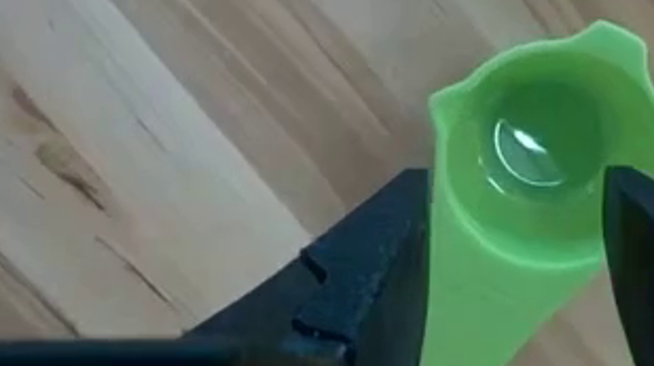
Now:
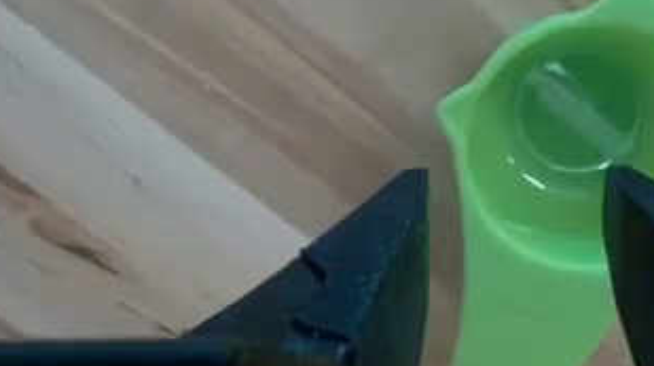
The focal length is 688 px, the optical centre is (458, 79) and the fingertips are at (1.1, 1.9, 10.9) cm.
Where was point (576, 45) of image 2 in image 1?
[553, 72]
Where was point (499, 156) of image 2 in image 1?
[472, 156]
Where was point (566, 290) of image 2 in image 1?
[520, 286]
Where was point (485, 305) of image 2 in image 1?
[442, 295]
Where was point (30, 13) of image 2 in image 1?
out of view
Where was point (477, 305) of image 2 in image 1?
[435, 294]
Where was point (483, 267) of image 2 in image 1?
[446, 257]
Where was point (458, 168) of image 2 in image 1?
[437, 158]
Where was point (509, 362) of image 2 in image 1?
[450, 346]
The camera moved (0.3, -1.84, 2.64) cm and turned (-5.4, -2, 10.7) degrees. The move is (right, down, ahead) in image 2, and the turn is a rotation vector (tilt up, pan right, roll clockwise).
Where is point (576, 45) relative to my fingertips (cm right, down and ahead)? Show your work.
Match in image 1: (553, 72)
Lens distortion: small
Corrected for the turn = (553, 72) rotated by (5.4, 2, -10.7) degrees = (569, -13)
Disparity in y = -13 − 45 = -58 px
Pixels from centre = -13 − 79 = -92 px
Depth = (focal length × move down − pixels from centre × move ahead) ÷ disparity = (688 × (-1.84) − (-92) × 2.64) ÷ (-58) = (-1265.92 − (-242.88)) ÷ (-58) = -1023.04 ÷ (-58) = 17.6 cm
Right of the camera = (x − centre x) × depth ÷ focal length = (576 − 458) × 17.6 ÷ 688 = 3.0 cm
Down from the camera = (y − centre y) × depth ÷ focal length = (45 − 79) × 17.6 ÷ 688 = -0.9 cm
From the fingertips = (right, down, depth) − fingertips = (3.0, -0.9, 17.6) − (1.1, 1.9, 10.9) = (1.9, -2.8, 6.7) cm
Would closing now pinch that exact spot? no
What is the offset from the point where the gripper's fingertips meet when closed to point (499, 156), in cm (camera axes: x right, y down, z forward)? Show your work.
Match in image 1: (472, 156)
Lens distortion: small
Corrected for the turn = (472, 156) rotated by (5.4, 2, -10.7) degrees = (504, 85)
Disparity in y = 85 − 156 = -71 px
Pixels from centre = 85 − 79 = 6 px
Depth = (focal length × move down − pixels from centre × move ahead) ÷ disparity = (688 × (-1.84) − 6 × 2.64) ÷ (-71) = (-1265.92 − 15.84) ÷ (-71) = -1281.76 ÷ (-71) = 18.1 cm
Right of the camera = (x − centre x) × depth ÷ focal length = (499 − 458) × 18.1 ÷ 688 = 1.1 cm
Down from the camera = (y − centre y) × depth ÷ focal length = (156 − 79) × 18.1 ÷ 688 = 2.0 cm
From the fingertips = (right, down, depth) − fingertips = (1.1, 2.0, 18.1) − (1.1, 1.9, 10.9) = (0.0, 0.1, 7.2) cm
Would closing now pinch that exact spot? no
